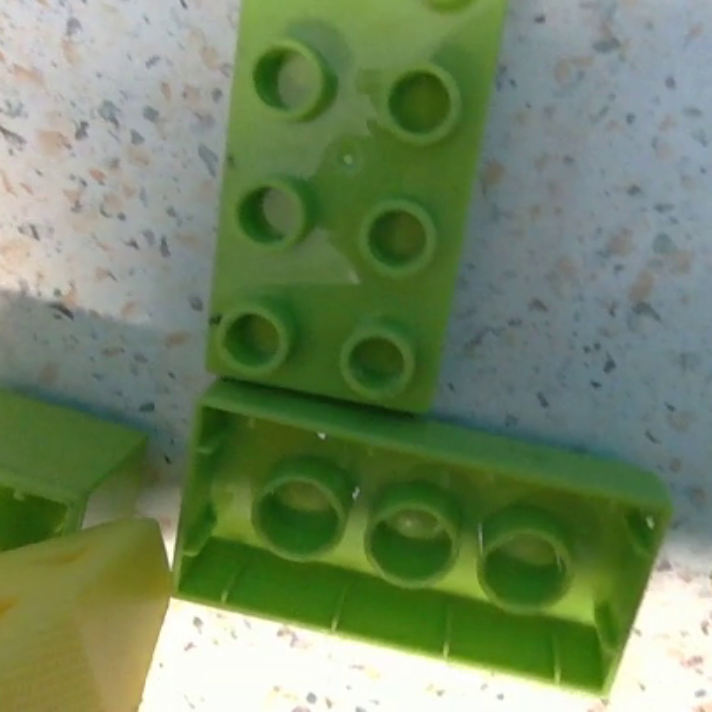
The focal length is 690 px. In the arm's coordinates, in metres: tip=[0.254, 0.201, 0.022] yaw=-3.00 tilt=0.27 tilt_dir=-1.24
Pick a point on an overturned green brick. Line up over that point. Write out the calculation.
Overturned green brick: pixel (420, 544)
Going straight down, the gripper lands at: (440, 539)
Gap right in the image ≈ -0.003 m
Gap up in the image ≈ -0.003 m
Image right, in the arm's axes = (cos(yaw), sin(yaw)) = (cos(-3.00), sin(-3.00)) = (-0.990, -0.141)
Image up, in the arm's axes = (-sin(yaw), cos(yaw)) = (0.141, -0.990)
Move = gap right · image right + gap up · image up = -0.003 · (-0.990, -0.141) + (-0.003) · (0.141, -0.990) = (0.003, 0.003) m
Target = tip + move = (0.254, 0.201) + (0.003, 0.003) = (0.257, 0.204) m
Length of the move = √(0.003² + 0.003²) = 0.004 m
Lined up before moving (within 0.02 m)? 0.004 < 0.02, so yes
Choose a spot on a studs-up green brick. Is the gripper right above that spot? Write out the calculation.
Studs-up green brick: pixel (356, 135)
Going straight down, the gripper lands at: (440, 539)
Gap right in the image ≈ -0.009 m
Gap up in the image ≈ 0.055 m
Image right, in the arm's axes = (cos(yaw), sin(yaw)) = (cos(-3.00), sin(-3.00)) = (-0.990, -0.141)
Image up, in the arm's axes = (-sin(yaw), cos(yaw)) = (0.141, -0.990)
Move = gap right · image right + gap up · image up = -0.009 · (-0.990, -0.141) + 0.055 · (0.141, -0.990) = (0.017, -0.053) m
Target = tip + move = (0.254, 0.201) + (0.017, -0.053) = (0.271, 0.148) m
Length of the move = √(0.017² + (-0.053)²) = 0.056 m
Lined up (within 0.02 m)? 0.056 ≥ 0.02, so no
